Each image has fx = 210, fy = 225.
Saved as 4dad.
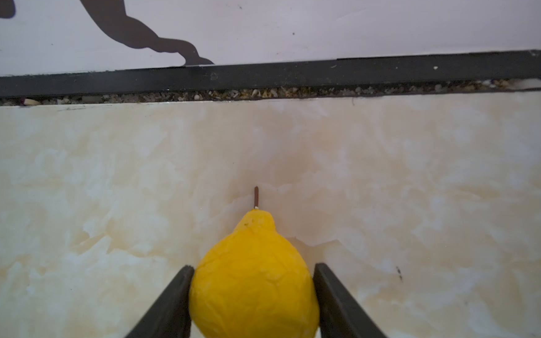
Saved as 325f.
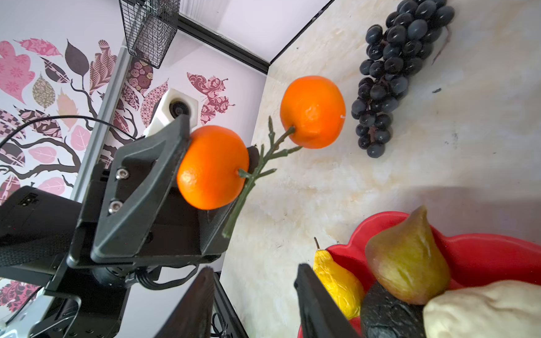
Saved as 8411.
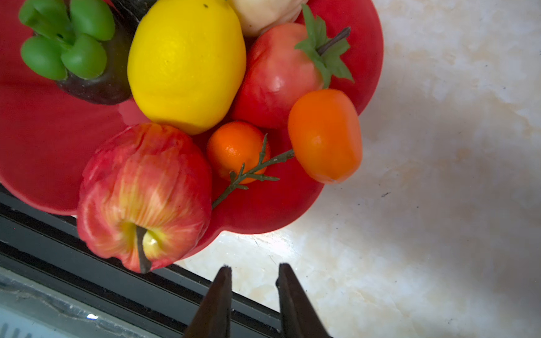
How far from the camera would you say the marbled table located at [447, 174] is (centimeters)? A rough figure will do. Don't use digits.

Twenty centimetres.

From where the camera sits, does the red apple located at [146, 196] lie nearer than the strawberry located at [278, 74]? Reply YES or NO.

YES.

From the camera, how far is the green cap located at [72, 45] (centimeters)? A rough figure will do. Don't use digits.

Ten centimetres.

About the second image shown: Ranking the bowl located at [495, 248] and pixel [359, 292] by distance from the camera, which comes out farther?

Pixel [359, 292].

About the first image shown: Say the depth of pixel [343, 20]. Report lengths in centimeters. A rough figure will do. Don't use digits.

Fourteen centimetres.

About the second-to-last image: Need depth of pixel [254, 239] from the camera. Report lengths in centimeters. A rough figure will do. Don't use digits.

Fifty-two centimetres.

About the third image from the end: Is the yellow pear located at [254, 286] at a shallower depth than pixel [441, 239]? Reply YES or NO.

YES.

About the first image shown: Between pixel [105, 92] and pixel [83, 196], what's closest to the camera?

Pixel [83, 196].

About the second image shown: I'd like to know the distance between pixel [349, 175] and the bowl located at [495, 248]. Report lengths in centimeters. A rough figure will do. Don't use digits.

Eighteen centimetres.

